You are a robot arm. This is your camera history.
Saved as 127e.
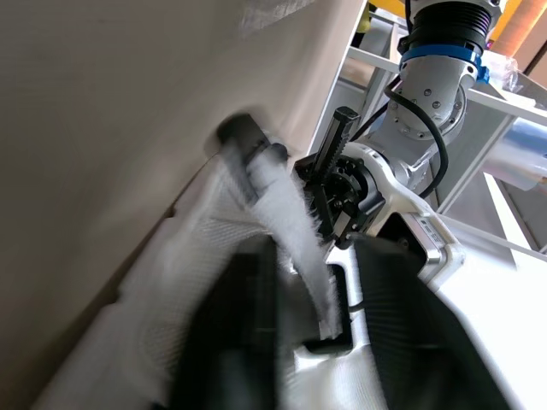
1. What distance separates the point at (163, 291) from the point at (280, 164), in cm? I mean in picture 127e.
5.1
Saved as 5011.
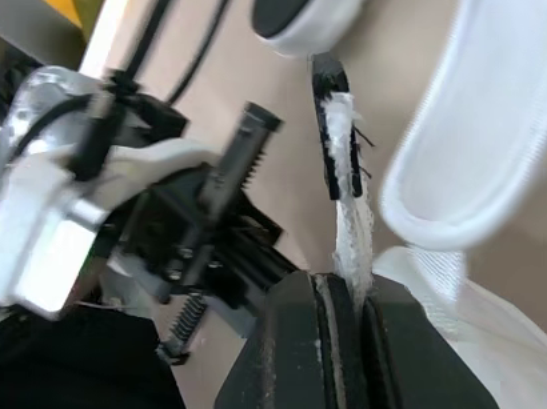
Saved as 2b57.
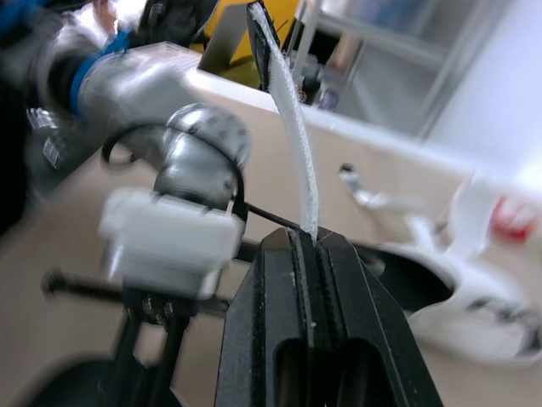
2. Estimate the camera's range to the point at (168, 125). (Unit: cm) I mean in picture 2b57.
21.2
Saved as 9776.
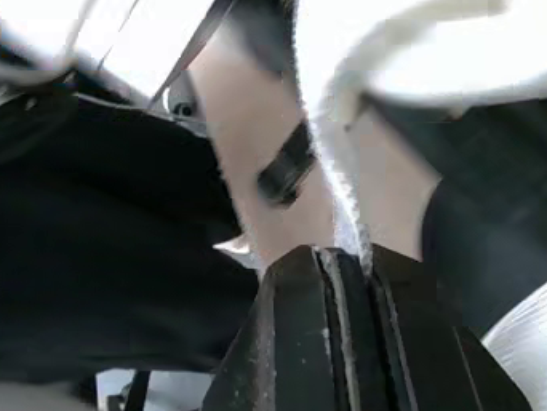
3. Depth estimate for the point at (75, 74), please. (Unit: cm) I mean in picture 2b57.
24.2
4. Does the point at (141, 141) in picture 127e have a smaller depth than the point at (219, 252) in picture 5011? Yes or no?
yes
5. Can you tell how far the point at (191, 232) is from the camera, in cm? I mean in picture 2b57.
12.4
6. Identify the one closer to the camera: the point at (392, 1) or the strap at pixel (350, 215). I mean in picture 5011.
strap at pixel (350, 215)
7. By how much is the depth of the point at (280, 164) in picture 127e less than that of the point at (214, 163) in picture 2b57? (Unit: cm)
9.9
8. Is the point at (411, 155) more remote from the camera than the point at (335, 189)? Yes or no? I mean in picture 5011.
yes
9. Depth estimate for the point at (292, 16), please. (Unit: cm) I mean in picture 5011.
24.1
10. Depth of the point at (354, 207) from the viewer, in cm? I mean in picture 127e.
20.3
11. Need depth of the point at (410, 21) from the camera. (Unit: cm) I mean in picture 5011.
20.8
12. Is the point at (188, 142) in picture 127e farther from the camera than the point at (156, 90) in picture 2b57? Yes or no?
no
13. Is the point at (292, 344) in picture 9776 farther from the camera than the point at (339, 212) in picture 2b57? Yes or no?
no
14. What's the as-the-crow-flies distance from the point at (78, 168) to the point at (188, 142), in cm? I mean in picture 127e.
4.5
